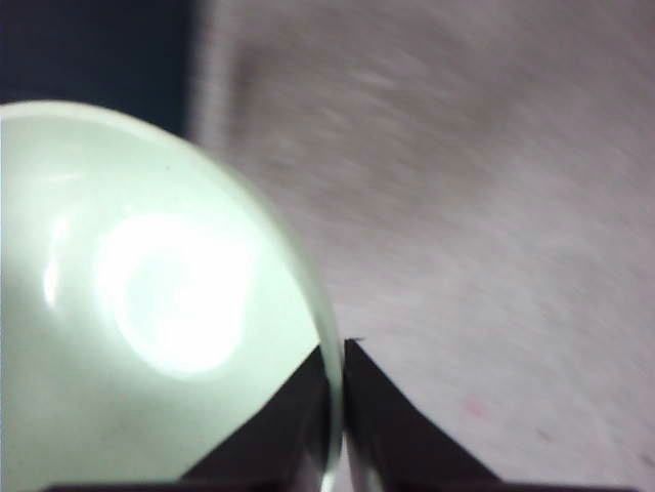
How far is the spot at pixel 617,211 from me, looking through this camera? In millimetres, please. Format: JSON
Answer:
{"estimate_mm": 221}
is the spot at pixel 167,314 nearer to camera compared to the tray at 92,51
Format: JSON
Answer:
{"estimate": true}
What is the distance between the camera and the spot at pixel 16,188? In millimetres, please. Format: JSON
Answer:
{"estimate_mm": 132}
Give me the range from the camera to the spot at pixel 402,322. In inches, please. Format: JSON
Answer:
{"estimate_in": 9.8}
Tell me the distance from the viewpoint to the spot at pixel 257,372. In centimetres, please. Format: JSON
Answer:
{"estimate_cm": 14.7}
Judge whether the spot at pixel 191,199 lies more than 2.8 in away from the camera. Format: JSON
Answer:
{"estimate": true}
